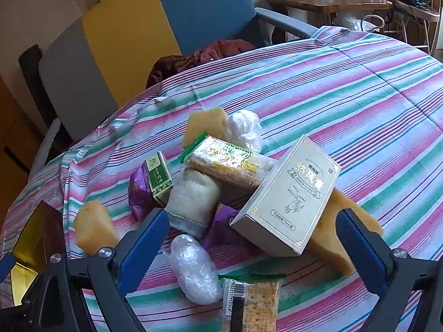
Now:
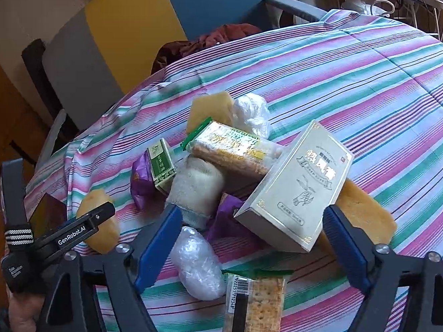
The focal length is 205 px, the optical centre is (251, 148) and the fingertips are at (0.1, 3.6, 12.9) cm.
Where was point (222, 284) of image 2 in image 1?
[219, 289]
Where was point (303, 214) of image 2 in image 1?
[294, 220]
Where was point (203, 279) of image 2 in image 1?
[201, 284]
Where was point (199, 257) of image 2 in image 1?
[197, 263]
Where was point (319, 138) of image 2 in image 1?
[308, 151]
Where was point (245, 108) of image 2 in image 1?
[239, 124]
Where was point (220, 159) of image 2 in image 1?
[216, 172]
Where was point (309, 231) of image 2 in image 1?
[300, 235]
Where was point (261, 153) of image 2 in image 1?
[254, 166]
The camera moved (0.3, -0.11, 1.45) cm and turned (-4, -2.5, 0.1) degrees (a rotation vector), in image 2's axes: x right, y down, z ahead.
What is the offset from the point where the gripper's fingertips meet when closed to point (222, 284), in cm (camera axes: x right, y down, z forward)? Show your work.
Match in image 1: (219, 289)
Lens distortion: too large to triangulate
Estimated depth ≈ 14.6 cm
Right of the camera ≈ -2.5 cm
Down from the camera ≈ 11.6 cm
Offset = (right, down, depth) - fingertips = (-2.5, 11.6, 14.6) - (0.1, 3.6, 12.9) = (-2.6, 8.0, 1.7) cm
Between the fingers? no
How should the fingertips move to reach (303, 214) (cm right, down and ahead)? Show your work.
Match in image 1: (294, 220)
Lens distortion: small
With the camera's turn undone = (294, 220) rotated by (4, 2.5, -0.1) degrees = (303, 205)
Shift in y = 205 - 214 = -9 px, too small to triangulate
Estimated depth ≈ 13.5 cm
Right of the camera ≈ 3.6 cm
Down from the camera ≈ 4.6 cm
Offset = (right, down, depth) - fingertips = (3.6, 4.6, 13.5) - (0.1, 3.6, 12.9) = (3.5, 1.0, 0.6) cm
Between the fingers? maybe
